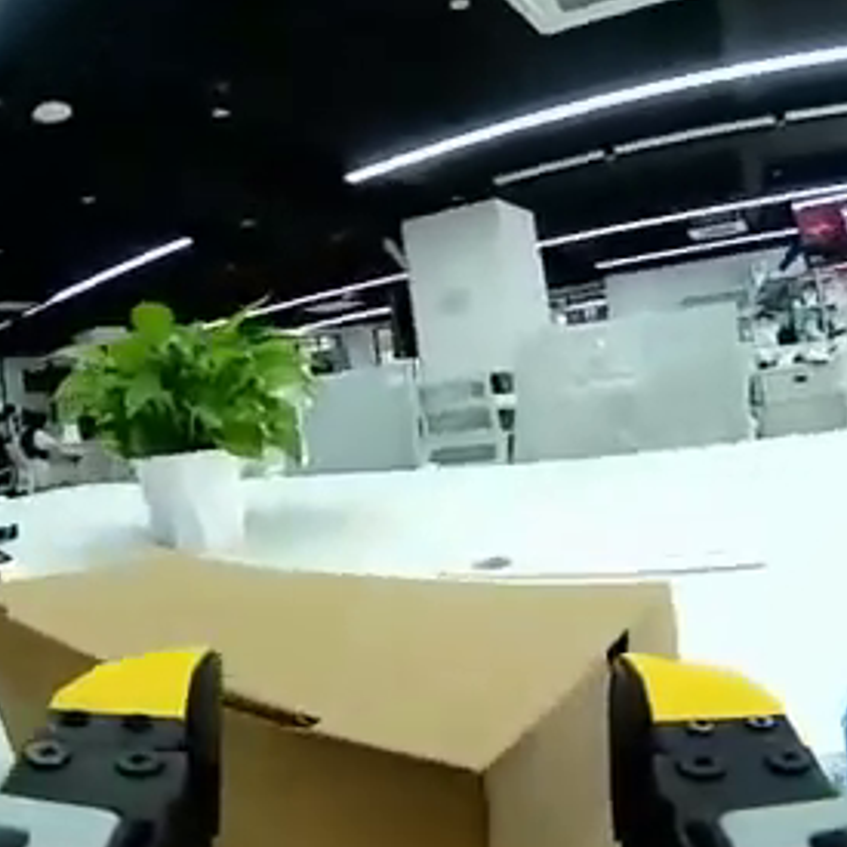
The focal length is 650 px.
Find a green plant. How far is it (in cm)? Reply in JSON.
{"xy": [180, 386], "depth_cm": 80.4}
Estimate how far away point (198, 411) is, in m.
0.80
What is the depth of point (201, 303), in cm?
560.1
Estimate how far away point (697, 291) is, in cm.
508.6
